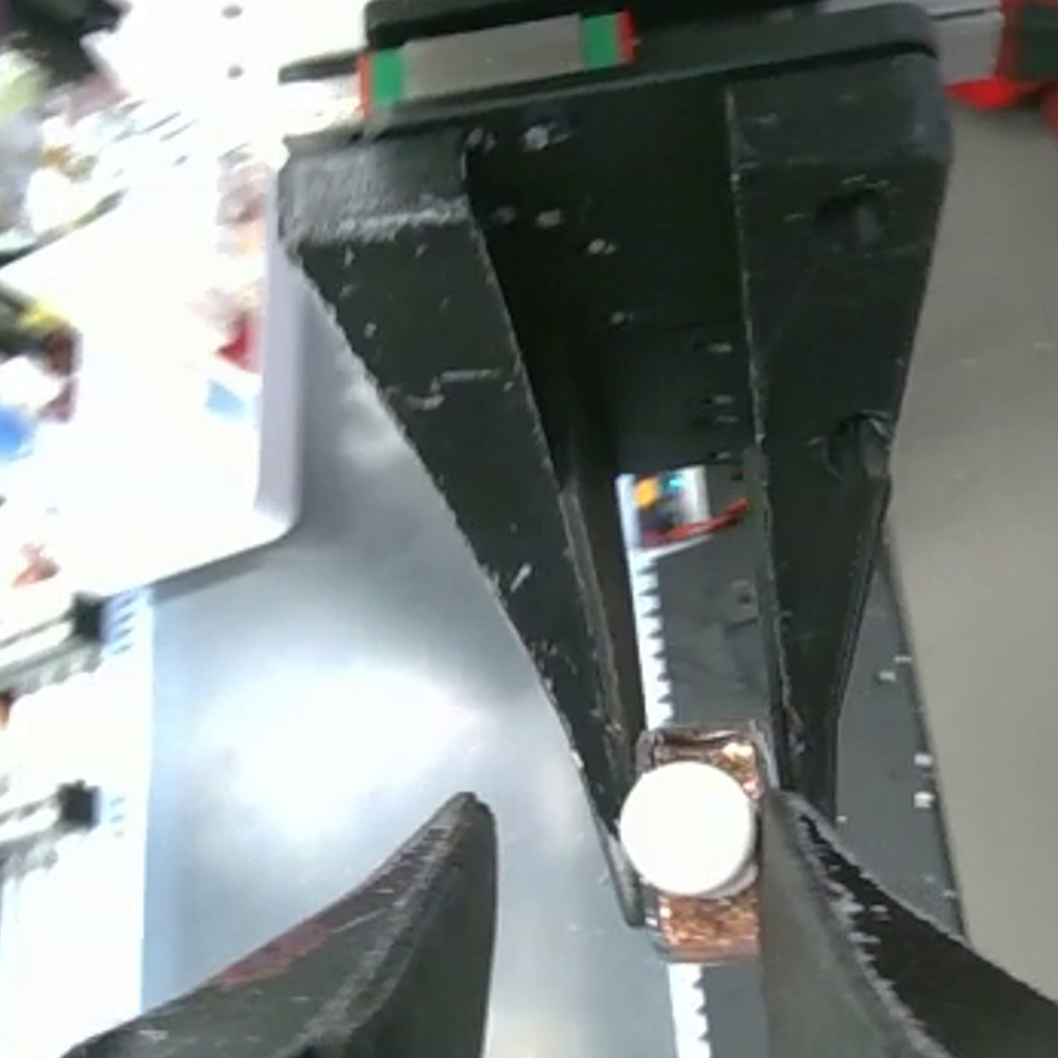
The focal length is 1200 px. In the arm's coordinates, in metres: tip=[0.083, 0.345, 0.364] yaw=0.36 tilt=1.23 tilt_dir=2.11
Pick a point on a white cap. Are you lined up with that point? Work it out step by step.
White cap: pixel (689, 827)
Going straight down, the gripper lands at: (639, 822)
Offset right in the image ≈ 0.006 m
Offset up in the image ≈ -0.001 m
Image right, in the arm's axes = (cos(yaw), sin(yaw)) = (cos(0.36), sin(0.36)) = (0.936, 0.352)
Image up, in the arm's axes = (-sin(yaw), cos(yaw)) = (-0.352, 0.936)
Move = offset right · image right + offset up · image up = 0.006 · (0.936, 0.352) + (-0.001) · (-0.352, 0.936) = (0.006, 0.001) m
New position = tip + move = (0.083, 0.345) + (0.006, 0.001) = (0.089, 0.346) m
Length of the move = √(0.006² + 0.001²) = 0.006 m
Lined up (within 0.02 m)? 0.006 < 0.02, so yes
